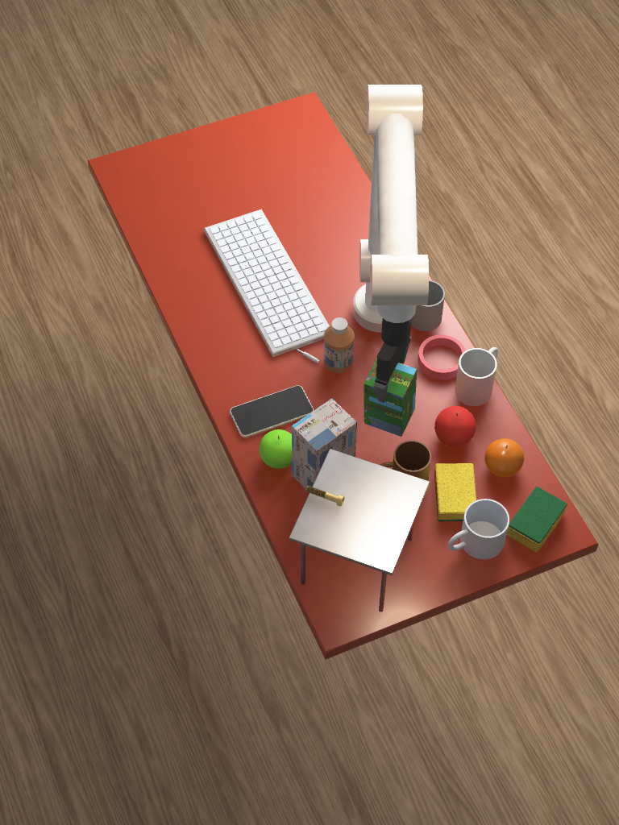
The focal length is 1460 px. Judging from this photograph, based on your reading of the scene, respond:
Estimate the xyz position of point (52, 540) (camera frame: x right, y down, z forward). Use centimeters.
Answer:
(-62.0, 30.9, 351.7)

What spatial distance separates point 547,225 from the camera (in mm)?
4104

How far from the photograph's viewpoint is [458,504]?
261.8 centimetres

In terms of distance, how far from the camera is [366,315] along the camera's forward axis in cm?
285.7

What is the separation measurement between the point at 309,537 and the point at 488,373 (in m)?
0.579

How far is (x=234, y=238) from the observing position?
2.996 meters

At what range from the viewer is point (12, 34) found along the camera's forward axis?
454.6 cm

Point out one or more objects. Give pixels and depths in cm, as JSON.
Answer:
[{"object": "phone", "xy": [271, 411], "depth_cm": 275.9}, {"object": "mug", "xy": [482, 529], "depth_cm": 261.9}]

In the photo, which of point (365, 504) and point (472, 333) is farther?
point (472, 333)

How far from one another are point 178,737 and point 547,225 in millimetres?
1800

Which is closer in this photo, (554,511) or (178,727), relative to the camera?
(554,511)

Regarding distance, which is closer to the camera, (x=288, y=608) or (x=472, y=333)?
(x=288, y=608)

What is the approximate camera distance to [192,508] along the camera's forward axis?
3.569m

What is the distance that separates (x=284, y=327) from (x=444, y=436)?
0.409 meters

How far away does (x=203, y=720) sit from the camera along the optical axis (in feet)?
10.682

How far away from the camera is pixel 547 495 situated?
8.601 feet

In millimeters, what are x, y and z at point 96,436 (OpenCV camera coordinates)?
(-540, 60, 3689)

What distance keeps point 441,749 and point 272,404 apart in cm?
95.7
